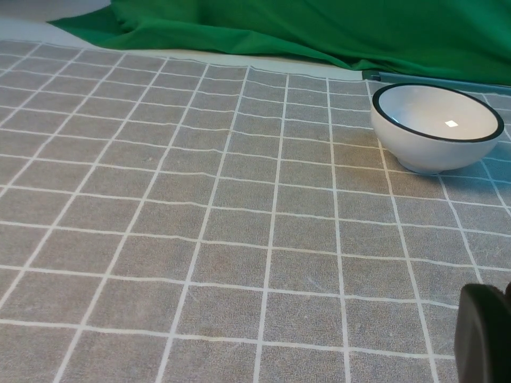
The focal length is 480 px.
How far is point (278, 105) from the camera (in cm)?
51.2
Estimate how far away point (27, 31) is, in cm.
59.7
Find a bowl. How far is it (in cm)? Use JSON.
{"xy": [448, 129], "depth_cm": 45.3}
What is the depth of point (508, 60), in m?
0.62
